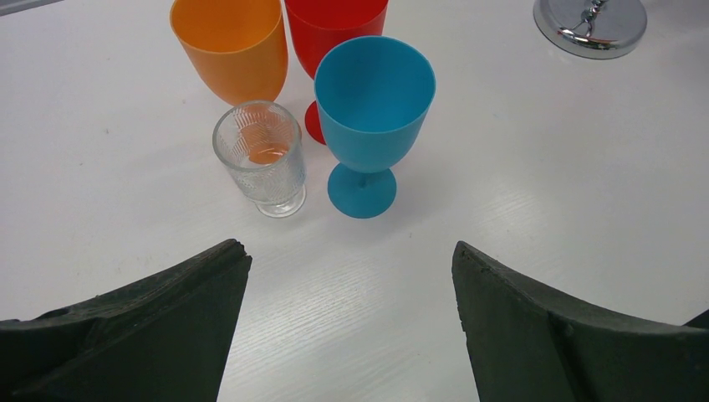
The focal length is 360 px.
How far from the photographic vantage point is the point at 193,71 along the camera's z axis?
453 millimetres

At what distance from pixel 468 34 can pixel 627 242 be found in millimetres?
324

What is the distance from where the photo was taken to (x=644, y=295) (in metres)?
0.360

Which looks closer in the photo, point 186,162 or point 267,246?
point 267,246

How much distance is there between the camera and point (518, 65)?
47.4 cm

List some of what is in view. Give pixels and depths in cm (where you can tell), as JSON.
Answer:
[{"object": "clear glass", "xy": [261, 155]}, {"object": "orange cup", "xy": [230, 46]}, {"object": "blue goblet", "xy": [374, 100], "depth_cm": 30.5}, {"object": "red cup", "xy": [334, 25]}]

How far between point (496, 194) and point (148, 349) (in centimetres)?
37.7

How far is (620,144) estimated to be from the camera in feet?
1.411

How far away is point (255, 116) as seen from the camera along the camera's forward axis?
1.020ft

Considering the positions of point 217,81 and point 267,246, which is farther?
point 267,246

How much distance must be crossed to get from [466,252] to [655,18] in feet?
2.032

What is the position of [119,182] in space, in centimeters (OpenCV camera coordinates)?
(-26.1, -2.5, 39.0)

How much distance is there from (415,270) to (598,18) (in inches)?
17.33

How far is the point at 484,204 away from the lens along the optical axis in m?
0.393

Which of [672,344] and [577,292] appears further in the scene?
[577,292]

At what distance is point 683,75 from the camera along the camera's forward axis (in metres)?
0.475

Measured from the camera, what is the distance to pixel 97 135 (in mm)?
413

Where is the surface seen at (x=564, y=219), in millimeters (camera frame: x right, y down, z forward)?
(222, 16, 389)
